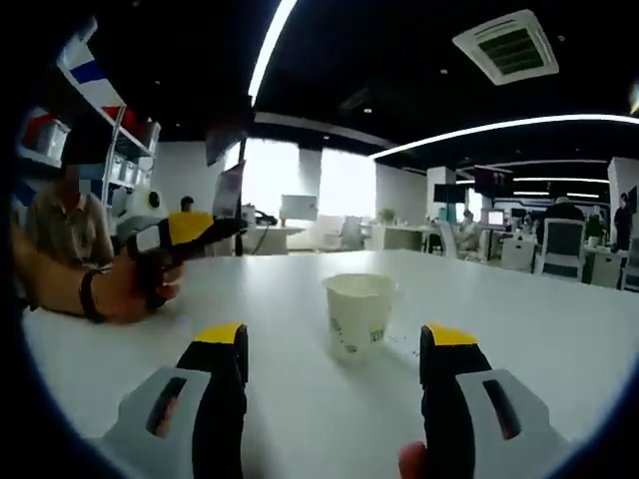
How far into the scene is the paper cup at x=358, y=312, counting from the camera?
0.171 meters

How far into the scene is the point at x=274, y=119, counting from the camera?
3.682 meters

How far into the scene is the point at x=289, y=69, counting from the camera?
2.331 meters

How far into the scene is the point at x=164, y=253, counting from the camera?
0.164 meters

